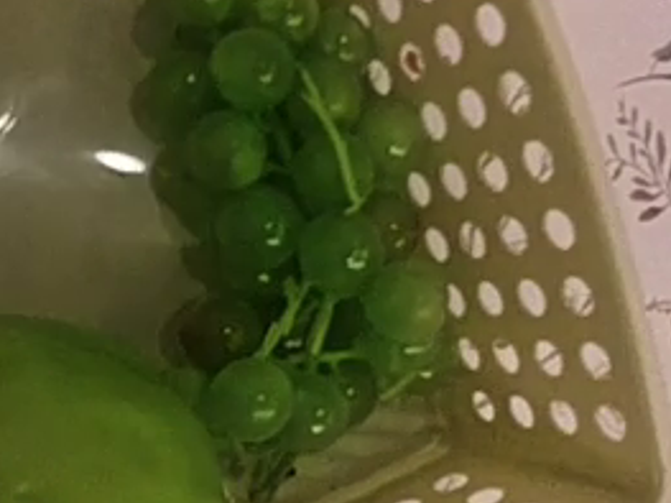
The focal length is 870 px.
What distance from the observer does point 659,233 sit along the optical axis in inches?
11.25

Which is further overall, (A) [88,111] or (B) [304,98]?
(A) [88,111]

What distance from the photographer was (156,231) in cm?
21.3

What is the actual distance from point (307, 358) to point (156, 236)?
4.8 centimetres

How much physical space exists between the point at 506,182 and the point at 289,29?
0.198 ft

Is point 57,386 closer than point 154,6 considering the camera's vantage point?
Yes

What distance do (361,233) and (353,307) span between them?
22mm

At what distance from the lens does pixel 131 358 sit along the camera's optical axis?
160 mm

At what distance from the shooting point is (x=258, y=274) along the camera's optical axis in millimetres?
199

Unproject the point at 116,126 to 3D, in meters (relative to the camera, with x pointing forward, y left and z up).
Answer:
(0.210, 0.055, 0.031)

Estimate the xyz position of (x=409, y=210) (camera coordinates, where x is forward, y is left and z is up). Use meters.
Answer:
(0.206, -0.017, 0.009)

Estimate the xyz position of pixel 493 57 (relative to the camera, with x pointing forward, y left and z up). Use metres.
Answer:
(0.178, -0.034, 0.040)

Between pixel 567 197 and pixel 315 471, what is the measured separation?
100 mm

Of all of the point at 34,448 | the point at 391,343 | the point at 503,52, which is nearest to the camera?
the point at 34,448

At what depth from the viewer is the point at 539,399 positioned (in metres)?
0.20

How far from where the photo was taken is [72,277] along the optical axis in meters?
0.20

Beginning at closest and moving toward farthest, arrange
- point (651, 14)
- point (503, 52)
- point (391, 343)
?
point (503, 52)
point (391, 343)
point (651, 14)

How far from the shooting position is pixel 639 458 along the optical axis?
0.589 feet

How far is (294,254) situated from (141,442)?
0.217 feet

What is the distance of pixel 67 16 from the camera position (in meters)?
0.21

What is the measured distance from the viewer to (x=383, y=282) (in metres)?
0.19

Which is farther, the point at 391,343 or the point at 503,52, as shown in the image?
the point at 391,343

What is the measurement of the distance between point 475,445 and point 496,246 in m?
0.06
